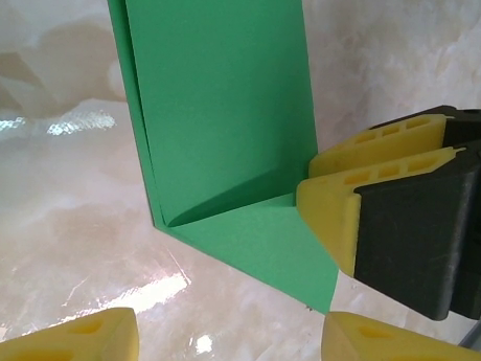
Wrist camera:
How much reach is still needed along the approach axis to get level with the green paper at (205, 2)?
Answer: ~10.1 centimetres
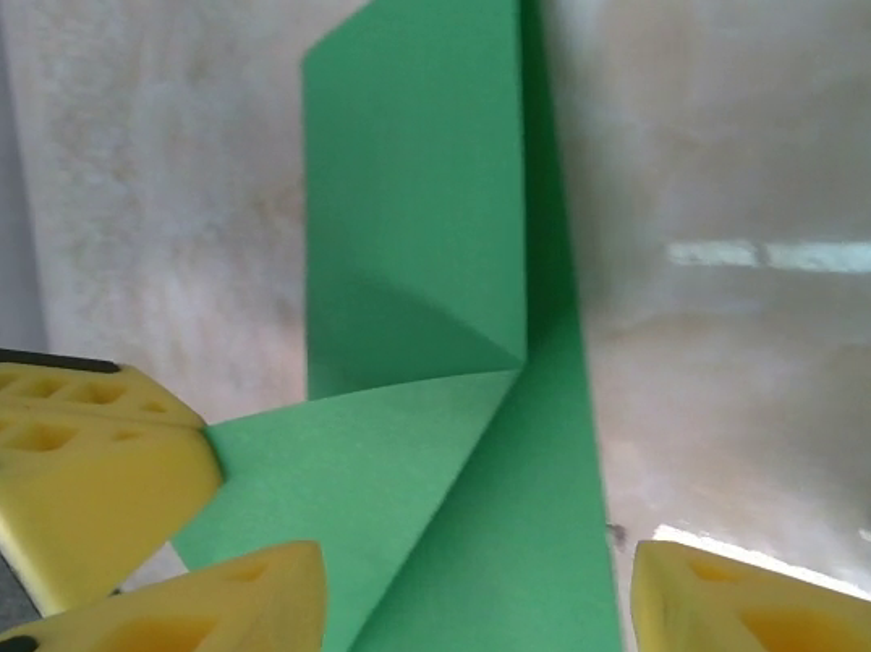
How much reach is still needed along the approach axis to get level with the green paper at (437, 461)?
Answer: ~4.5 centimetres
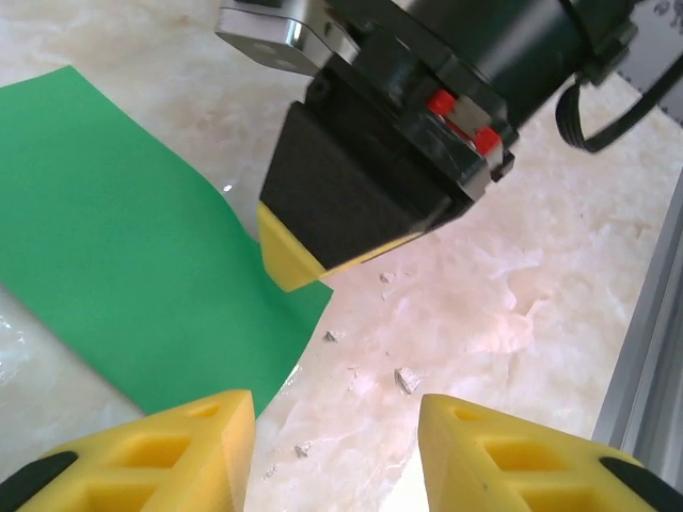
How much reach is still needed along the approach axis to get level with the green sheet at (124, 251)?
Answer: ~10.8 centimetres
